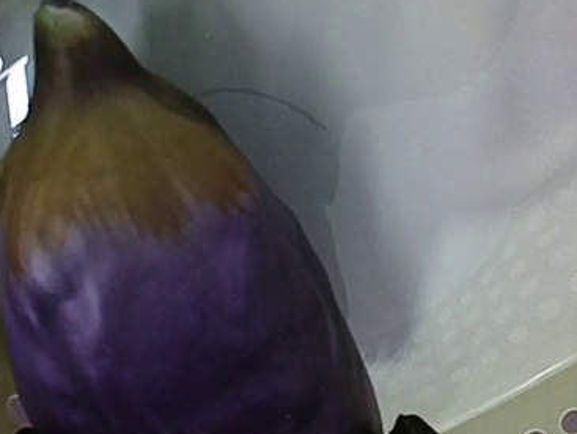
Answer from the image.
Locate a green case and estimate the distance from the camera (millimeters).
No green case in this image
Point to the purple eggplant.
(173,312)
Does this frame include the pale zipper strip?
No
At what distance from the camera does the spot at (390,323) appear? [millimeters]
139 mm
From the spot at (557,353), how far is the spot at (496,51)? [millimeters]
111 mm
